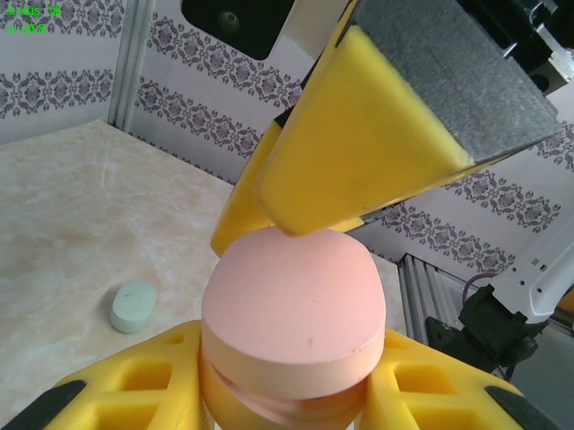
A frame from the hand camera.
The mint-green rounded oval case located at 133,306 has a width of 0.040 meters.
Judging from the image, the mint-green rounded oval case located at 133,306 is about 0.058 meters long.
